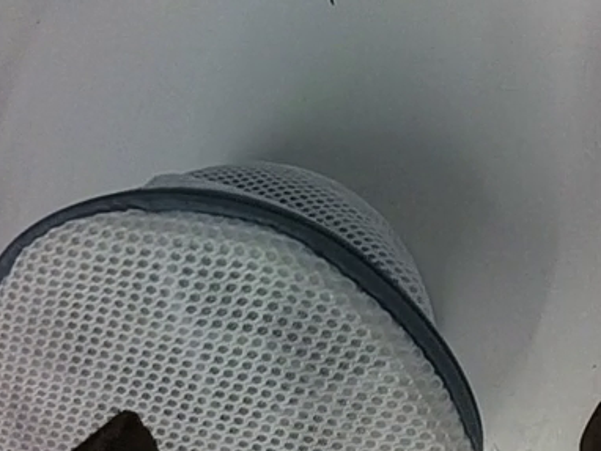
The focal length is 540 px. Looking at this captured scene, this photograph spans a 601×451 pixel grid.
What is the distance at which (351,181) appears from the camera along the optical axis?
0.27 meters

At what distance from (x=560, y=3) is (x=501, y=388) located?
19.0 centimetres

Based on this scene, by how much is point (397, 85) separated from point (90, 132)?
22.6cm

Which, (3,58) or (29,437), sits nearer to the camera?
(29,437)

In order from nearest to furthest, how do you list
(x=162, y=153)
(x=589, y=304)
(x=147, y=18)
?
(x=589, y=304)
(x=162, y=153)
(x=147, y=18)

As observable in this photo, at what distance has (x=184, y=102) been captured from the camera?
330mm

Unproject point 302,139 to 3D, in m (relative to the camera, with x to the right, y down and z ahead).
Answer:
(0.001, -0.046, 0.287)

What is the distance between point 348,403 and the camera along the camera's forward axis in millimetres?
137

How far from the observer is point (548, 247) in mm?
221

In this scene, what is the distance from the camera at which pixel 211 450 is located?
0.472ft

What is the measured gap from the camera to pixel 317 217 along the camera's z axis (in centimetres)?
14.2

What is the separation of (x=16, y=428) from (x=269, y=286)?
0.10 m

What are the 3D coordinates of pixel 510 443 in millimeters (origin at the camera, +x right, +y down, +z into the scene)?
(90, 99, 214)

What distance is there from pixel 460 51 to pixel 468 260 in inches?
4.17

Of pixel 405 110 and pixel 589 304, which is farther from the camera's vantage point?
pixel 405 110

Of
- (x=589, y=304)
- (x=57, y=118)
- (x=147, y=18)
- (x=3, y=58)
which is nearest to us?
(x=589, y=304)

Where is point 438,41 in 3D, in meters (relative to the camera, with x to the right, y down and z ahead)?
(0.070, -0.095, 0.260)

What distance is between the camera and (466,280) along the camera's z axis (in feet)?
0.77

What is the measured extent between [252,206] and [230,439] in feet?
0.21

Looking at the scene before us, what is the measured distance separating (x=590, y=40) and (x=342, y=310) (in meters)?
0.19

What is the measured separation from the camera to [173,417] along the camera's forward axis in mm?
145

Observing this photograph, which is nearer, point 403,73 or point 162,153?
point 403,73

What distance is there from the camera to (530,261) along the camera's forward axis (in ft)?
0.73
